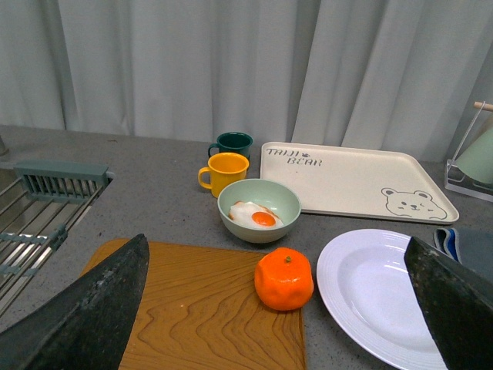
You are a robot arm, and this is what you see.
Q: What is the up/down distance the TCP must travel in the tool frame to align with the orange at pixel (284, 278)?
1) 20 centimeters up 2) 20 centimeters down
A: 2
Q: What is the up/down distance the TCP must travel in the tool frame to align with the pale lavender-white plate at pixel (347, 296)?
1) 26 centimeters down 2) 26 centimeters up
A: 1
Q: What is the up/down distance the TCP must travel in the tool frame to align with the wooden cutting board at pixel (209, 309)?
1) 25 centimeters down 2) 25 centimeters up
A: 1
